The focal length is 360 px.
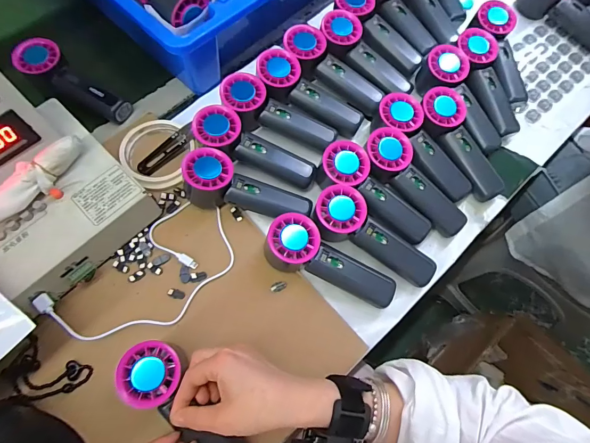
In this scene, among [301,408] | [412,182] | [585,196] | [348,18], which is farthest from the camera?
[585,196]

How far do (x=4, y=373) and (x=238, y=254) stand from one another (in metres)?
0.26

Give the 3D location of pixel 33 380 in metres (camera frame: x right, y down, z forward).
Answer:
(-0.270, 0.165, 0.377)

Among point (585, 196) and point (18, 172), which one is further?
point (585, 196)

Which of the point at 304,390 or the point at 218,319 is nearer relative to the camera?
the point at 304,390

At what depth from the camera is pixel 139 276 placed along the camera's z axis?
1.364ft

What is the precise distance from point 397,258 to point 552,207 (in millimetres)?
404

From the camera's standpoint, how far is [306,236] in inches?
15.59

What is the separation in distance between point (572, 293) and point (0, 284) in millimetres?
863

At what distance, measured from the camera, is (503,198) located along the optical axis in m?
0.48

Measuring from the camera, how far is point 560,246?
65.6 centimetres

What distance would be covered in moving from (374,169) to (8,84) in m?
0.40

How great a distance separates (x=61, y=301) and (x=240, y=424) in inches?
9.73

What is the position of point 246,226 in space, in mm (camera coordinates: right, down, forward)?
(-59, 6, 445)

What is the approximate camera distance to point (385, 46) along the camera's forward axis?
1.692ft

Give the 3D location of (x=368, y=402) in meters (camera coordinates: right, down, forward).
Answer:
(0.064, 0.159, 0.319)

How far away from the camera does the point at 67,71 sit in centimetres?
47.5

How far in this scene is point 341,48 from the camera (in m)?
0.50

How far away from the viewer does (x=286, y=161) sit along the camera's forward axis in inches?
18.07

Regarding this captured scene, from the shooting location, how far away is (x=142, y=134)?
18.63 inches

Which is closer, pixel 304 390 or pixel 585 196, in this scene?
pixel 304 390

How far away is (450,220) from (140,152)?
1.319 ft

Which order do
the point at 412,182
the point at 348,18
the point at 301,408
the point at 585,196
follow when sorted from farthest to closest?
1. the point at 585,196
2. the point at 348,18
3. the point at 412,182
4. the point at 301,408
